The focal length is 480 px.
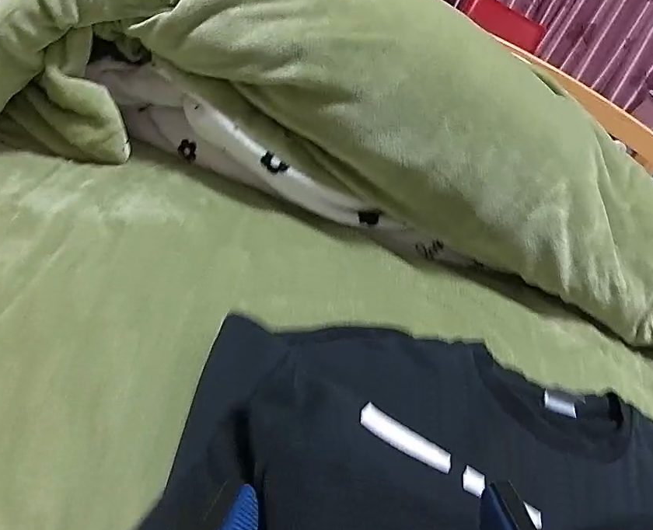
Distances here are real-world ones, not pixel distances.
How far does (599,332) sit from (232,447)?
44.8 cm

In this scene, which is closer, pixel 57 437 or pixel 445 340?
pixel 57 437

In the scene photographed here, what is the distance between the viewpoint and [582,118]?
508mm

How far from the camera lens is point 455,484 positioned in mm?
230

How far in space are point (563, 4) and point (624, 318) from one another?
196.8 cm

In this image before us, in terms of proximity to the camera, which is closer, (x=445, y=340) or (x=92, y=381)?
(x=92, y=381)

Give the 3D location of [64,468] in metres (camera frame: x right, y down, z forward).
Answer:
(-0.129, 0.089, 0.189)

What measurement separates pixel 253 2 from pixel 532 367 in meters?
0.411

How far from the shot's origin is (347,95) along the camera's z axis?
38.9 centimetres

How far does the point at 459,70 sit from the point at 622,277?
280 millimetres

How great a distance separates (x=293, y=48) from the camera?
15.15 inches

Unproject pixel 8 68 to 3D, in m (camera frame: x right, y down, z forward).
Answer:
(-0.308, -0.210, 0.365)

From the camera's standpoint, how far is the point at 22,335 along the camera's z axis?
247 millimetres

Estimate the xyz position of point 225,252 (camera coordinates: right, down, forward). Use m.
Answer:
(-0.082, -0.012, 0.383)

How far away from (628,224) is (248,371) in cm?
45.2

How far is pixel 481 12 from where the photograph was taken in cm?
172.1

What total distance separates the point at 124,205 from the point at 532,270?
38.8 centimetres

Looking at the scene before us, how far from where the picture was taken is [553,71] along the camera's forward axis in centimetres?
74.4

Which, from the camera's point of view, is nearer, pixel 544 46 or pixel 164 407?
pixel 164 407

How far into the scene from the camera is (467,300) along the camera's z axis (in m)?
0.439

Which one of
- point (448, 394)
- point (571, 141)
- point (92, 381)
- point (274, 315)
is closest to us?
point (92, 381)

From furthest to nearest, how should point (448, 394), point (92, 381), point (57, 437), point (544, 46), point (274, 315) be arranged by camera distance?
point (544, 46) → point (274, 315) → point (448, 394) → point (92, 381) → point (57, 437)

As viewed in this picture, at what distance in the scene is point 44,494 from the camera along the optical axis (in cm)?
17.4
